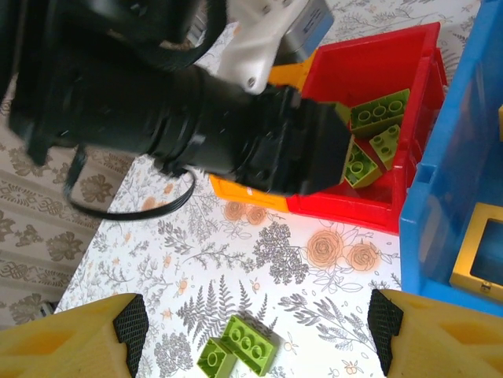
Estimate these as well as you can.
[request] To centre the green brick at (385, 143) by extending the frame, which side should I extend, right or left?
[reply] right
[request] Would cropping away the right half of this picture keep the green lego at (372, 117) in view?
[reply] no
